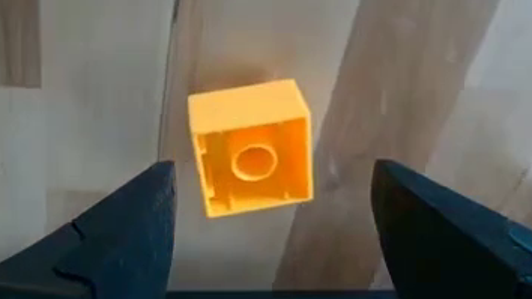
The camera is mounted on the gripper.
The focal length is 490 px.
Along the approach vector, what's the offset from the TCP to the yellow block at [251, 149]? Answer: about 1.2 inches
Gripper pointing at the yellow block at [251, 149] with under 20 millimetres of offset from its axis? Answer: yep
